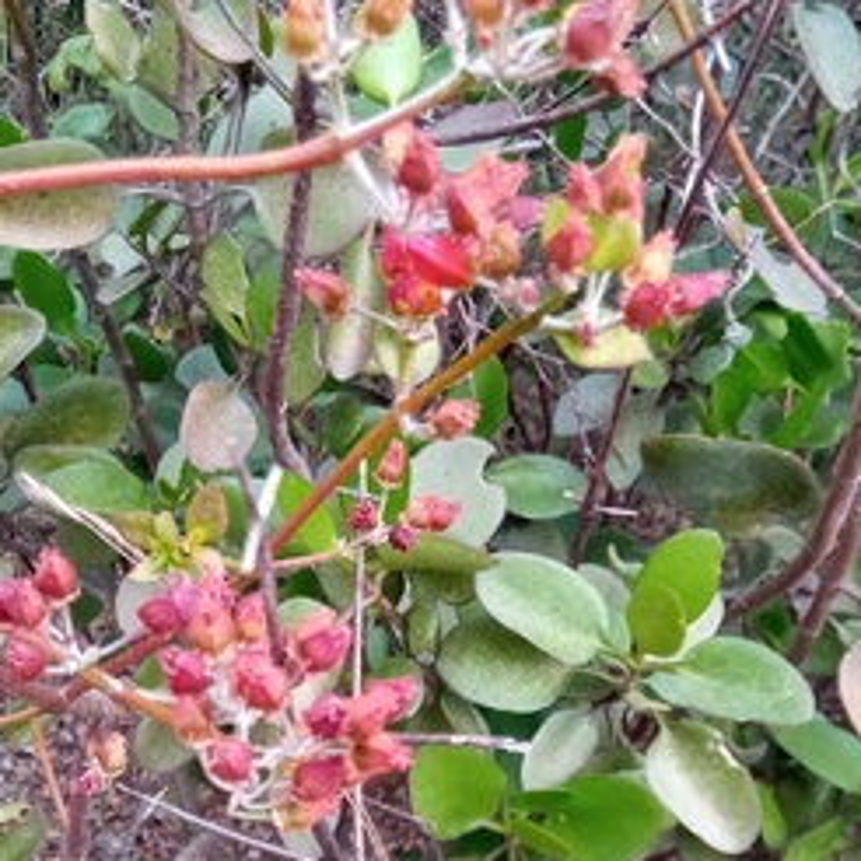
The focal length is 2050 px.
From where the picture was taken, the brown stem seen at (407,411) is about 432 mm away.
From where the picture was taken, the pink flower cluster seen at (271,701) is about 411 mm away.
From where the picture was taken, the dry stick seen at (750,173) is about 535 mm away.
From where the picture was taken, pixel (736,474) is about 655 mm away.
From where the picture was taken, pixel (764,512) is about 659 mm away.
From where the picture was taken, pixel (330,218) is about 537 mm away.
